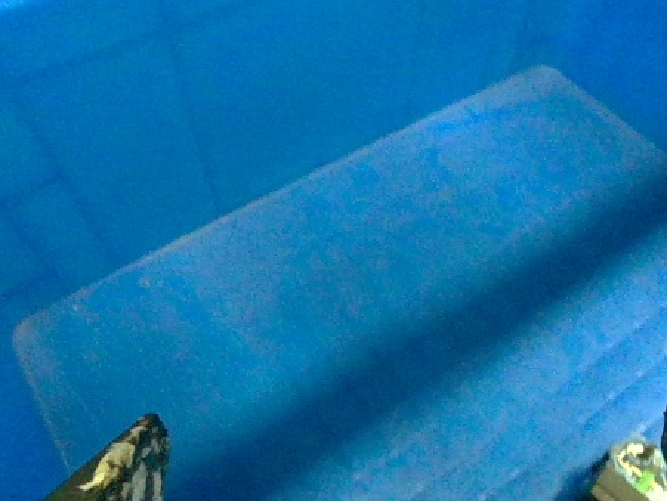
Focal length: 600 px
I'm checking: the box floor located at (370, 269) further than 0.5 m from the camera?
No
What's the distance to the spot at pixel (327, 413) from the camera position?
0.291 m
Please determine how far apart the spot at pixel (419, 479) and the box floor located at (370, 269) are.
0.118 m
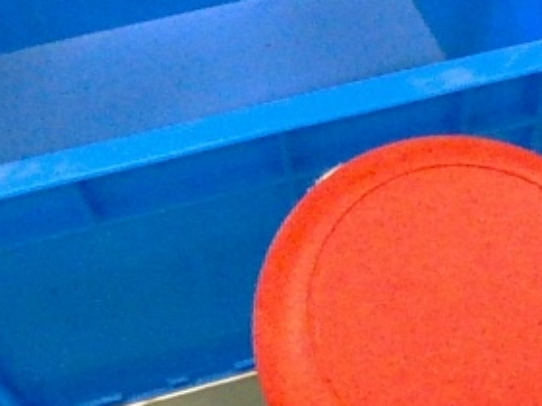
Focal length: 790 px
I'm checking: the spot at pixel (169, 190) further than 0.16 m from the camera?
Yes
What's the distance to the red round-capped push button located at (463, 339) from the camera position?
0.063 m
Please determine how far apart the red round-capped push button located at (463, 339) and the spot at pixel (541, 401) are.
0.008 m
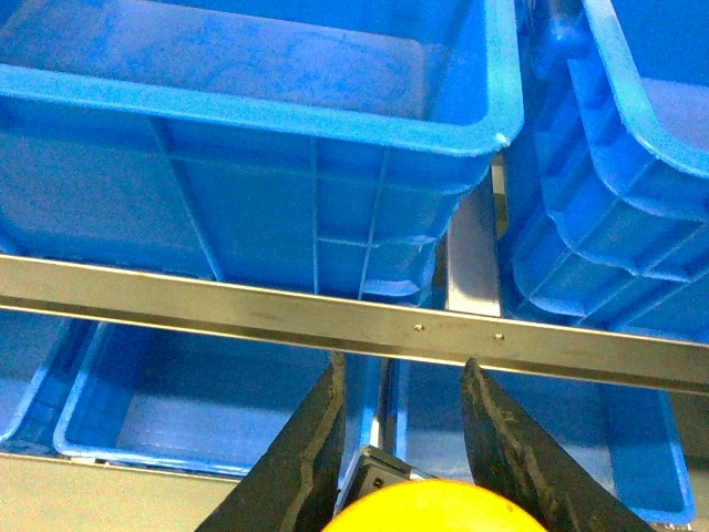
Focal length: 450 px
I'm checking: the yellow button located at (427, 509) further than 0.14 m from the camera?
No
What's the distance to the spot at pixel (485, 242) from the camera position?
0.319 m
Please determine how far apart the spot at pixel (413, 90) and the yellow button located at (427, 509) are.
0.411 m
